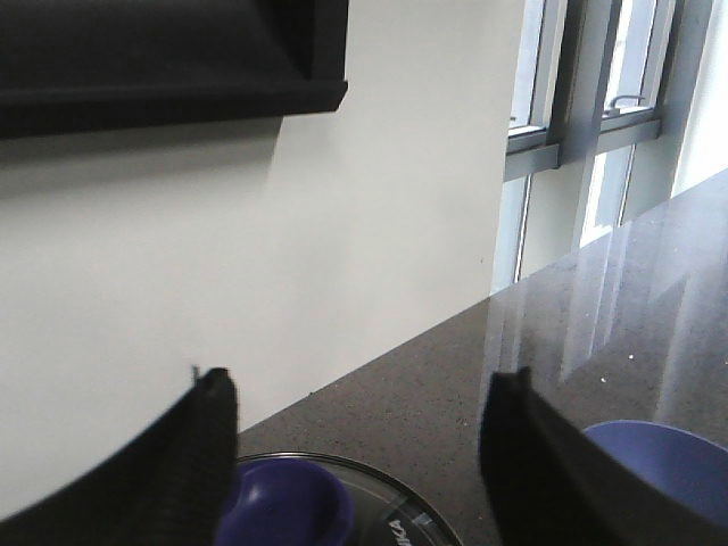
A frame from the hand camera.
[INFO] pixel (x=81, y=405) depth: 0.42 meters
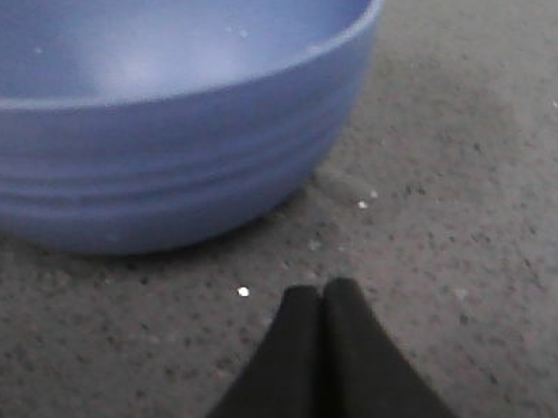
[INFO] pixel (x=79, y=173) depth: 0.16 meters
